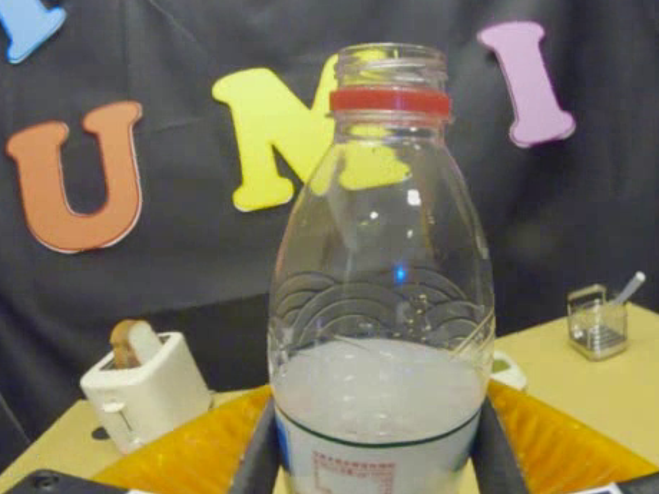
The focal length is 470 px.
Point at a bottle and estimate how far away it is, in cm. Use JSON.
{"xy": [378, 299], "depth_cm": 10.0}
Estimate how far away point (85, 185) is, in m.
0.773
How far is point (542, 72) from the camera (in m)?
0.902
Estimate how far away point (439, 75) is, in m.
0.112
